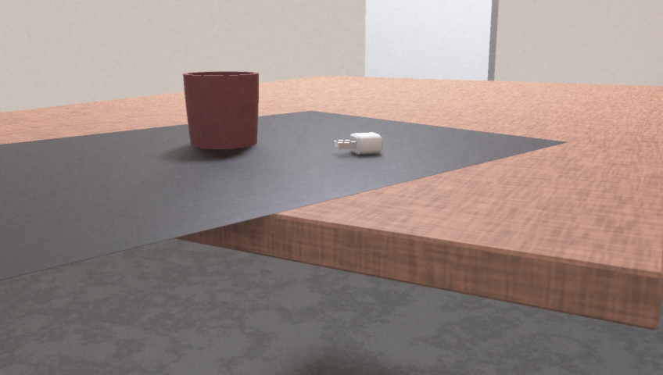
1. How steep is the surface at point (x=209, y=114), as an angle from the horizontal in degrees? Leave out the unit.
87
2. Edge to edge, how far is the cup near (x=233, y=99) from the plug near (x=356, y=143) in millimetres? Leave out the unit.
94
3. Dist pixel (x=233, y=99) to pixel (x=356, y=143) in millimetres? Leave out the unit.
130
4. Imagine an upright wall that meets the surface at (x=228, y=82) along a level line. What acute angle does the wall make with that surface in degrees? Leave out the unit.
1
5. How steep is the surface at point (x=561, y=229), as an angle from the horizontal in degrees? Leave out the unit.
0
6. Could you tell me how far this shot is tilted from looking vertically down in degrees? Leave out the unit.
76
